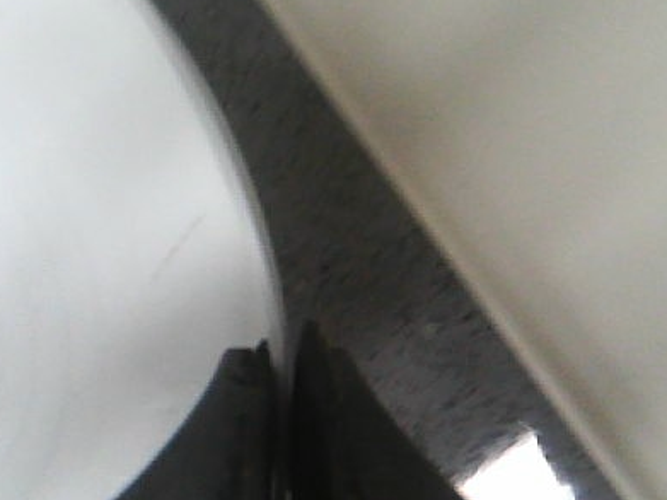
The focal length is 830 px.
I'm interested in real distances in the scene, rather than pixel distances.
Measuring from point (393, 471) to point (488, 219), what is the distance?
13.6 cm

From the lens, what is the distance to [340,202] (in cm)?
22.7

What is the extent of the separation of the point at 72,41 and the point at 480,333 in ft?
0.420

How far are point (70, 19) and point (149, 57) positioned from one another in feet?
0.048

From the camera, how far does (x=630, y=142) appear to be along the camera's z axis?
206mm

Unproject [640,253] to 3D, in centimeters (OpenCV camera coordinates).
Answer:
(7.3, 0.1, 20.6)

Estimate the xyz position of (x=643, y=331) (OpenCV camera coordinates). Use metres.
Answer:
(0.074, 0.019, 0.207)

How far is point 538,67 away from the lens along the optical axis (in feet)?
0.692

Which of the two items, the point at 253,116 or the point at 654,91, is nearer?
the point at 654,91

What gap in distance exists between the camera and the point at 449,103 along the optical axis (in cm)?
21.6

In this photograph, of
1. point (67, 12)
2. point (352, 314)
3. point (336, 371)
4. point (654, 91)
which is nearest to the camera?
point (336, 371)

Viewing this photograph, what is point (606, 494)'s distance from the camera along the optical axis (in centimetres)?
21.1

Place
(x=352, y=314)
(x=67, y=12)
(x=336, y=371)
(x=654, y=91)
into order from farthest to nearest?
1. (x=352, y=314)
2. (x=654, y=91)
3. (x=67, y=12)
4. (x=336, y=371)

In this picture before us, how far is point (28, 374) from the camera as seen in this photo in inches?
5.80

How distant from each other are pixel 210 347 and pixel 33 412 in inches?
1.42

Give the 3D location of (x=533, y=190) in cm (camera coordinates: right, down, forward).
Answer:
(5.0, -1.5, 21.2)

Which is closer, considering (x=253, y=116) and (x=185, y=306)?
(x=185, y=306)

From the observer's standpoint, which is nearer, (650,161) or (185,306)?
(185,306)

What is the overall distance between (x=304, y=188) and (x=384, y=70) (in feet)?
0.126

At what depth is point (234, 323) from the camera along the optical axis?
13.9 centimetres

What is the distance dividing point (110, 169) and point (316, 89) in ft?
0.326

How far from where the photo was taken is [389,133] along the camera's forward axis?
221 millimetres

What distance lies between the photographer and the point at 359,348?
22.7cm
